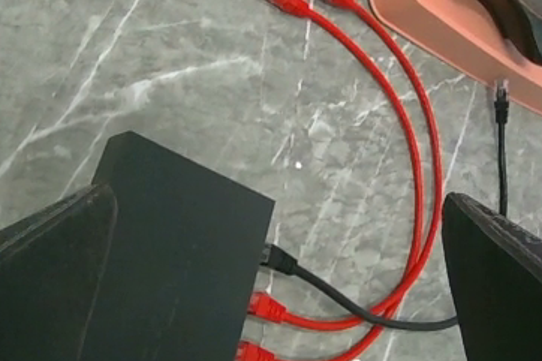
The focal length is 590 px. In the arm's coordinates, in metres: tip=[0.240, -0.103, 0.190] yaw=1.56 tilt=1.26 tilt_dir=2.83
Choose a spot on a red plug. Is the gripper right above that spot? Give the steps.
Red plug: at (252, 357)
Spot straight below the gripper: (29, 238)
Gap right in the picture ≈ 0.123 m
Gap up in the picture ≈ -0.059 m
Picture right, in the arm's axes = (cos(yaw), sin(yaw)) = (cos(1.56), sin(1.56)) = (0.011, 1.000)
Picture up, in the arm's axes = (-sin(yaw), cos(yaw)) = (-1.000, 0.011)
Move = gap right × picture right + gap up × picture up = 0.123 × (0.011, 1.000) + (-0.059) × (-1.000, 0.011) = (0.060, 0.122) m
New position = tip + move = (0.240, -0.103) + (0.060, 0.122) = (0.300, 0.019) m
Distance to move = √(0.060² + 0.122²) = 0.136 m
Lined up (within 0.02 m)? 0.136 ≥ 0.02, so no
